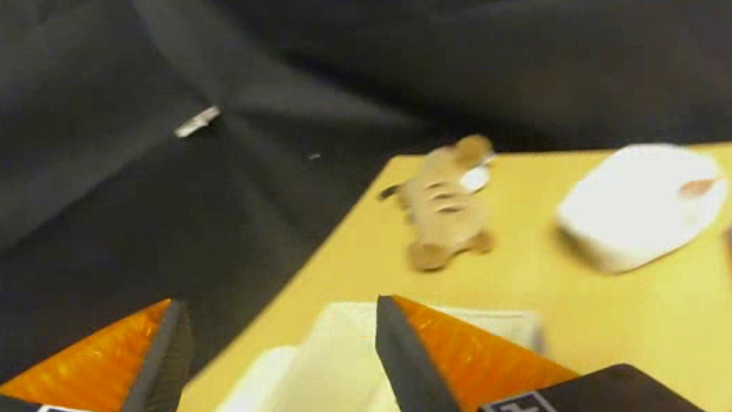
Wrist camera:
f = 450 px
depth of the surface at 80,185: 80.0 cm
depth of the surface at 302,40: 81.6 cm
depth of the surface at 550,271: 52.9 cm
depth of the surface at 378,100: 86.8 cm
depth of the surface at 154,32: 86.1 cm
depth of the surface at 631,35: 52.4 cm
